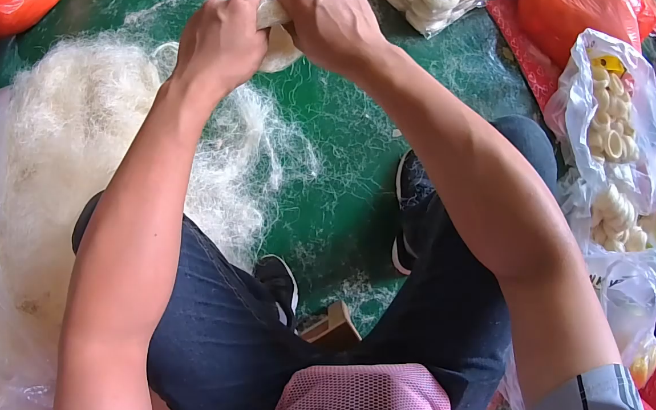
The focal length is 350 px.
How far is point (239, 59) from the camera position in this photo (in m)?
0.29

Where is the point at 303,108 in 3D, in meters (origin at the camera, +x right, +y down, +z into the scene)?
(-0.054, -0.230, 0.813)

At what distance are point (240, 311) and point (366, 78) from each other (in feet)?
0.91

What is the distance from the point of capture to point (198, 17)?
279 millimetres

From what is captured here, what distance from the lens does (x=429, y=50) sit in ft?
2.87

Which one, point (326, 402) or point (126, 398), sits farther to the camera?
point (326, 402)

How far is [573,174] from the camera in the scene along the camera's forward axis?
849 mm

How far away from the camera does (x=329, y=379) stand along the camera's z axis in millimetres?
339

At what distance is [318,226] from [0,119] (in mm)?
805

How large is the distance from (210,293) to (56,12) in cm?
126.6

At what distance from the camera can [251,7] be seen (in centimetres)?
28.3

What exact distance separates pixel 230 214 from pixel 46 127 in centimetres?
44.2

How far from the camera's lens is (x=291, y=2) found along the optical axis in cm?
28.8

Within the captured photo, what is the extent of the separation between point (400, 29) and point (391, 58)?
0.71m

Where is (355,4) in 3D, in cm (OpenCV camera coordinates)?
(3.4, -19.4, 30.1)

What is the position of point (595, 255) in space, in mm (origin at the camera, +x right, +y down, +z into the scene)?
(744, 131, 743)

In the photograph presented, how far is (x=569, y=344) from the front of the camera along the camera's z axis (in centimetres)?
19.8

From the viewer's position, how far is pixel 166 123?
259 millimetres

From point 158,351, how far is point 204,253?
119 mm
